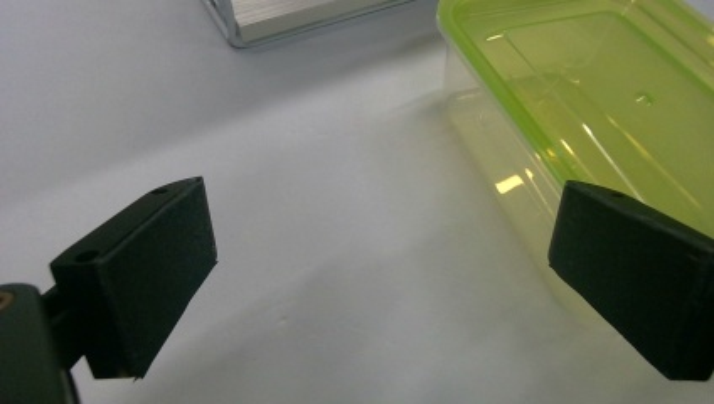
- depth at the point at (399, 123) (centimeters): 17.9
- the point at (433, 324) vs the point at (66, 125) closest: point at (433, 324)
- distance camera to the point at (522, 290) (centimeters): 14.0
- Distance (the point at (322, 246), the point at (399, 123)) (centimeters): 7.5
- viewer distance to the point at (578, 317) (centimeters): 13.6
